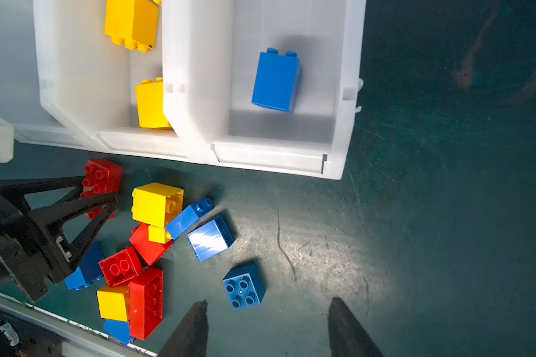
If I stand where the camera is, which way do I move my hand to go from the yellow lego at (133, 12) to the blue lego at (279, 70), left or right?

right

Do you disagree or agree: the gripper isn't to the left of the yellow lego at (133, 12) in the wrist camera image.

agree

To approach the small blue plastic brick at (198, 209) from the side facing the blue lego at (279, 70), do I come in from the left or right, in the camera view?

right

